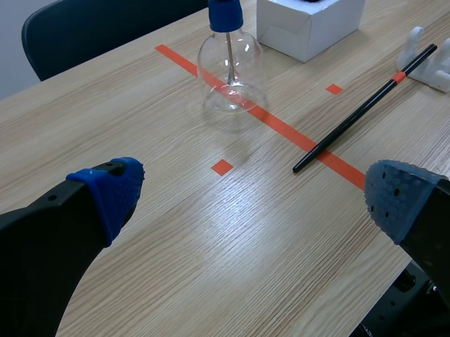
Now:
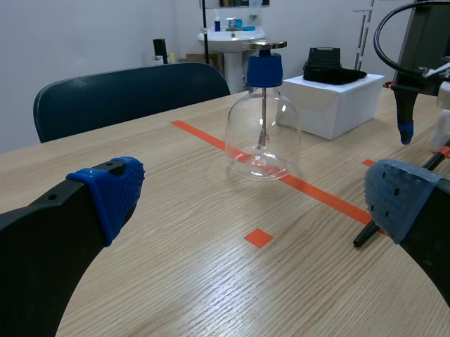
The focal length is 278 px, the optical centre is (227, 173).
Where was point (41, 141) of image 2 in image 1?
[40, 79]
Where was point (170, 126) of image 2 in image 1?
[154, 53]
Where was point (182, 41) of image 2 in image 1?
out of view
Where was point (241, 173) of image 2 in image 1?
[214, 107]
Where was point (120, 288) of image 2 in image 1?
hidden
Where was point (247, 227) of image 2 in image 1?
[214, 158]
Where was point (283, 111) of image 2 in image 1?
[246, 51]
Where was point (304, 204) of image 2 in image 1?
[263, 136]
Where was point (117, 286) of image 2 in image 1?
hidden
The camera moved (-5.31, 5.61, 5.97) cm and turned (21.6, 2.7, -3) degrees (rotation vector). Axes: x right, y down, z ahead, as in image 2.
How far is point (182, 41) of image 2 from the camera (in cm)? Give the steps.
Match in image 1: out of view, so can't triangulate
Depth ≈ 239.6 cm
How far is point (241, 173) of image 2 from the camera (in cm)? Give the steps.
Match in image 1: (214, 107)
Lens distortion: small
Corrected for the turn = (214, 107) rotated by (-21.6, -2.7, 3) degrees = (202, 212)
Shift in x = 202 - 241 = -39 px
Pixels from centre = 202 - 227 = -25 px
Depth = (focal length · move right - pixels from centre · move ahead) / shift = (278 · (-5.31) - (-25) · 5.97) / (-39) = (-1476.18 - (-149.25)) / (-39) = -1326.93 / (-39) = 34.0 cm
